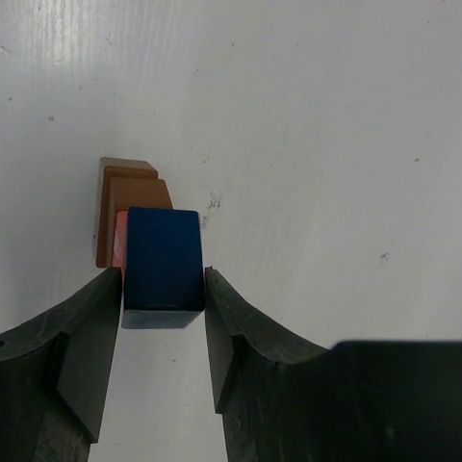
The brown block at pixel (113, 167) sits 7.8 cm from the gripper's fingertips.
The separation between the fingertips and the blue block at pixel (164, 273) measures 0.8 cm.
